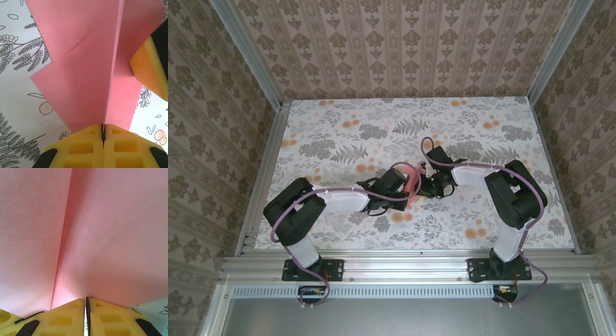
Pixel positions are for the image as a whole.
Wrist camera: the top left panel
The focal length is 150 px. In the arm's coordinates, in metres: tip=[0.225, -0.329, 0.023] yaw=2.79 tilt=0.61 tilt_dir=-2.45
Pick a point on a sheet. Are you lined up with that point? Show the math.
Sheet: at (88, 62)
Where the gripper would land, going straight down: (99, 128)
Error right in the image ≈ -0.008 m
Error up in the image ≈ 0.045 m
Image right, in the arm's axes = (cos(yaw), sin(yaw)) = (cos(2.79), sin(2.79)) = (-0.939, 0.344)
Image up, in the arm's axes = (-sin(yaw), cos(yaw)) = (-0.344, -0.939)
Move = error right · image right + error up · image up = -0.008 · (-0.939, 0.344) + 0.045 · (-0.344, -0.939) = (-0.008, -0.045) m
Target = tip + move = (0.225, -0.329) + (-0.008, -0.045) = (0.217, -0.374) m
Length of the move = √((-0.008)² + (-0.045)²) = 0.046 m
Lined up (within 0.02 m)? 0.046 ≥ 0.02, so no
